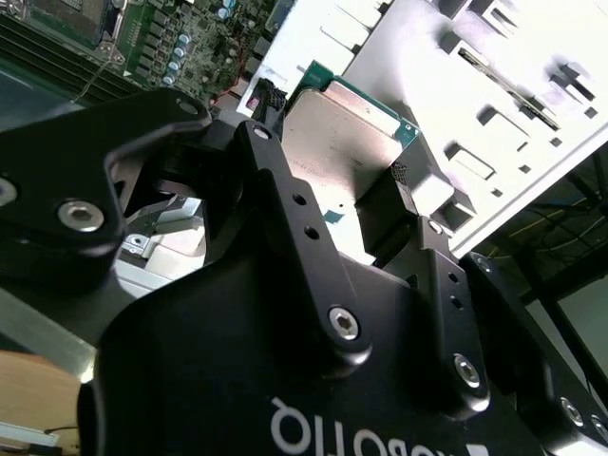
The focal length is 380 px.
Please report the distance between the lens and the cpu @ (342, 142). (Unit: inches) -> approximately 5.9 in
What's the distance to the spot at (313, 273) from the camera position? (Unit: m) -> approximately 0.074 m
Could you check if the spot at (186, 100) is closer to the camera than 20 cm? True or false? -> true
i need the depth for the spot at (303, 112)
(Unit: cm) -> approximately 14.2 cm
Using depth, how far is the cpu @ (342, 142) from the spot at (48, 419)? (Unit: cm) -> approximately 141.3 cm
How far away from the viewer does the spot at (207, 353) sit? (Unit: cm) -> approximately 6.1 cm
